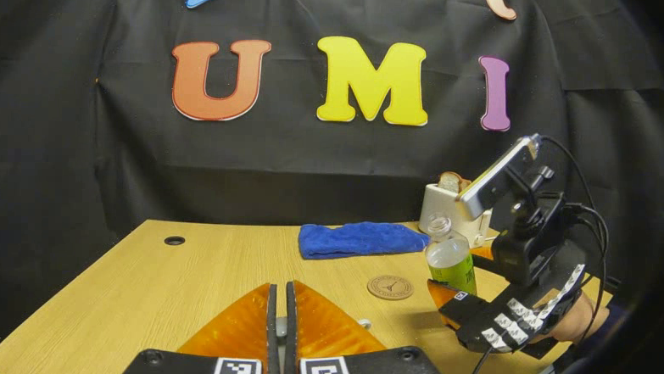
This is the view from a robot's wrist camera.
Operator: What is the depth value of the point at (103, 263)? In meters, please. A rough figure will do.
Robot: The point at (103, 263) sits 0.39 m from the camera.
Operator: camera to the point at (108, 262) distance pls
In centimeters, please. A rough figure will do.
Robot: The z-distance from the camera to the point at (108, 262) is 40 cm.
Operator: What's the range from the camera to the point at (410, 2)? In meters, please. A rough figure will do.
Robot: The range from the camera to the point at (410, 2) is 0.71 m.
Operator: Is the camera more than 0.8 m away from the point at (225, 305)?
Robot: no
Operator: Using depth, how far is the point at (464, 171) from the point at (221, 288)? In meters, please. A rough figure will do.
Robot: Straight-line distance, the point at (464, 171) to the point at (221, 288): 0.78 m.
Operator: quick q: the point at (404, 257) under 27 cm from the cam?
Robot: no
